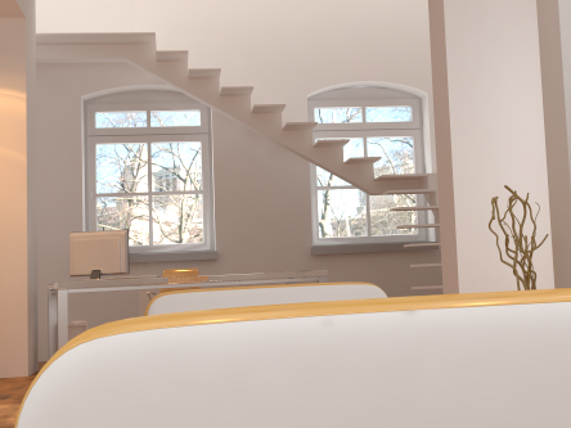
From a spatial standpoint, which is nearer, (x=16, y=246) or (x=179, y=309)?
(x=179, y=309)

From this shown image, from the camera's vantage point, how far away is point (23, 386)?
28.6ft

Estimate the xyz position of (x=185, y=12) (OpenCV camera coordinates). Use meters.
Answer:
(-1.03, -2.10, 11.92)

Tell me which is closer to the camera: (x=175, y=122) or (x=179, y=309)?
(x=179, y=309)

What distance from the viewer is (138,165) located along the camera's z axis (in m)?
13.9

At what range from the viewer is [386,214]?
14109 millimetres

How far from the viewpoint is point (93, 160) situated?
39.6ft

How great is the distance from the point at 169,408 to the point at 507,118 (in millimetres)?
7461

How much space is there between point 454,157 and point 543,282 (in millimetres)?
1092

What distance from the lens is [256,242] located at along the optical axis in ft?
38.9

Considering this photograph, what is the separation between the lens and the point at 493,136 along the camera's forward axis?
8.08 meters

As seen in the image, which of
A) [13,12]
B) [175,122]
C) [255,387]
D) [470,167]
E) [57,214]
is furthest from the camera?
[175,122]

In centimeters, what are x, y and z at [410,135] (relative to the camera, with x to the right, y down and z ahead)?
(137, -86, 1239)

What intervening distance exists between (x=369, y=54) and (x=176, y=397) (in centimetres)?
1138

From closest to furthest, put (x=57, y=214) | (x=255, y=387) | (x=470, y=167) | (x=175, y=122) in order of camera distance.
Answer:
(x=255, y=387) < (x=470, y=167) < (x=57, y=214) < (x=175, y=122)

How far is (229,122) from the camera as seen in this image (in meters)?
11.9

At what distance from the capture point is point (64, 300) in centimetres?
936

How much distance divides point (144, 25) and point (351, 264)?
327 centimetres

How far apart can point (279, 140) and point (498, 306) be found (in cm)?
1039

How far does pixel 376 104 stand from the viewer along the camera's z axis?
40.6 feet

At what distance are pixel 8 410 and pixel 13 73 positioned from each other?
12.3 feet

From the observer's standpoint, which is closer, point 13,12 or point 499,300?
point 499,300

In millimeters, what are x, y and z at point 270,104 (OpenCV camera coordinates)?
(-138, -1034, 10809)
